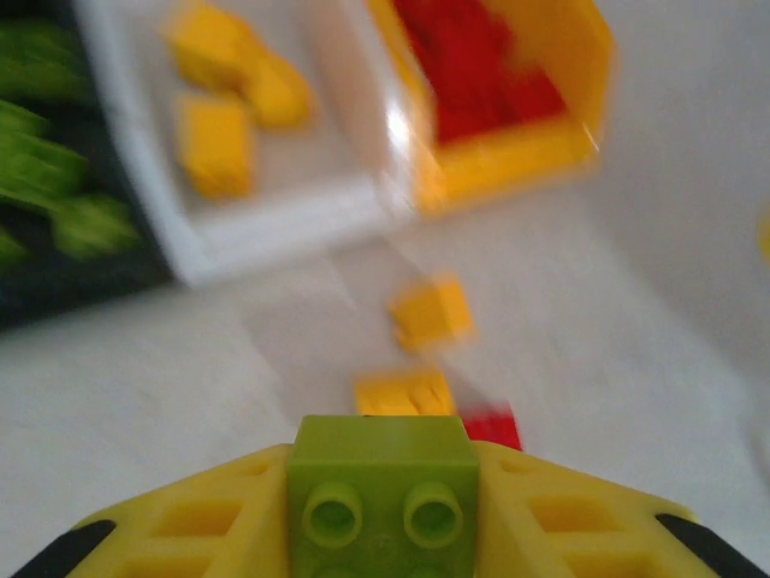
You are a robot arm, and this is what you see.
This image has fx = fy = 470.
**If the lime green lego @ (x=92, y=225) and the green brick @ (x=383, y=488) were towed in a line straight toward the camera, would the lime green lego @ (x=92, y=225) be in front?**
no

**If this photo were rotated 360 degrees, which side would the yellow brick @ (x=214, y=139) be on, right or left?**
left

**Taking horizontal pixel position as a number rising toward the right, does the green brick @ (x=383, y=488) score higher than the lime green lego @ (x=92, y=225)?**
yes

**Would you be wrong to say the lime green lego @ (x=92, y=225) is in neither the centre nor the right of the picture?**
no

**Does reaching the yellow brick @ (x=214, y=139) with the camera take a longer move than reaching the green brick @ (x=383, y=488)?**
yes

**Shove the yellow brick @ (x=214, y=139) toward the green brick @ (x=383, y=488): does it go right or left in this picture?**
right

